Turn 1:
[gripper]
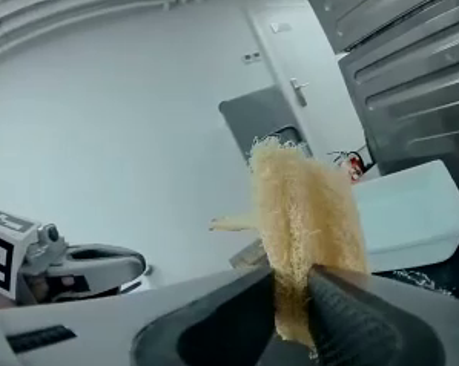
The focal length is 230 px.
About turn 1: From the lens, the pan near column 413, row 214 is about 0.2 m away.
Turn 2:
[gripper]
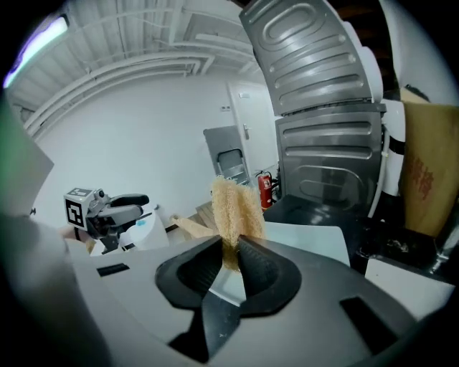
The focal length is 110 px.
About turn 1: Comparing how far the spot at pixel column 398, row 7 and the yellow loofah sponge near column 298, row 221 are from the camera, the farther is the spot at pixel column 398, row 7.
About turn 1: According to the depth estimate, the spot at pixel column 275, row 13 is 2.3 m from the camera.
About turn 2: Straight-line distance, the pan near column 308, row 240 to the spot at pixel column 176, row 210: 1.9 m.
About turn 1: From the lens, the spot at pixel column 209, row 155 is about 2.0 m away.
